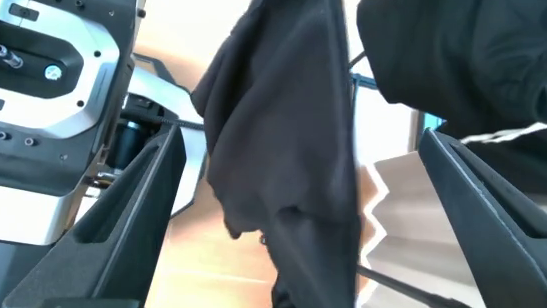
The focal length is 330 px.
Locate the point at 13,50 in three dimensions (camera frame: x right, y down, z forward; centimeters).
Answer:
(-28.7, -11.4, 35.7)

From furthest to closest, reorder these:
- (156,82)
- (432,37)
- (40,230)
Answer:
(156,82), (432,37), (40,230)

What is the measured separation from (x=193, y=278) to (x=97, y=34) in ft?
3.361

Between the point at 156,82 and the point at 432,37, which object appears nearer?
the point at 432,37

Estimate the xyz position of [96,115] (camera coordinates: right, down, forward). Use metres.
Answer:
(-0.199, -0.044, 0.366)

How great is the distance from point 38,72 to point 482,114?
688mm

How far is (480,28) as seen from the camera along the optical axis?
49.9 centimetres

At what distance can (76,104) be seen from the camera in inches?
13.86

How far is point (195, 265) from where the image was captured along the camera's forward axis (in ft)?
3.952

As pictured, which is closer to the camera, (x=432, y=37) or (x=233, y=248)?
(x=432, y=37)

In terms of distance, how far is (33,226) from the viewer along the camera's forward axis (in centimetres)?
31.4

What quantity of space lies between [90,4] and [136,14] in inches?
1.99

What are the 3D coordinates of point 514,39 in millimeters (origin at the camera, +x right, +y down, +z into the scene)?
(352, -167, 462)

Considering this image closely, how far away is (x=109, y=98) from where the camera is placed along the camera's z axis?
37.7 centimetres

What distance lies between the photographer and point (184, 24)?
4.037 feet

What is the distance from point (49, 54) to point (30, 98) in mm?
57

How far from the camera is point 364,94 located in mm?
1391

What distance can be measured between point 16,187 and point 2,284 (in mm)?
91

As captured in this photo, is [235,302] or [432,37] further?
[235,302]

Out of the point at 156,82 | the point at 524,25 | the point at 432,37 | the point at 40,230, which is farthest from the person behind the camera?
the point at 156,82

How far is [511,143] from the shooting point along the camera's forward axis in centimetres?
55.1

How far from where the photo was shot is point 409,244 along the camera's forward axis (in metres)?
1.175

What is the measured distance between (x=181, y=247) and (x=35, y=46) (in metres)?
0.966
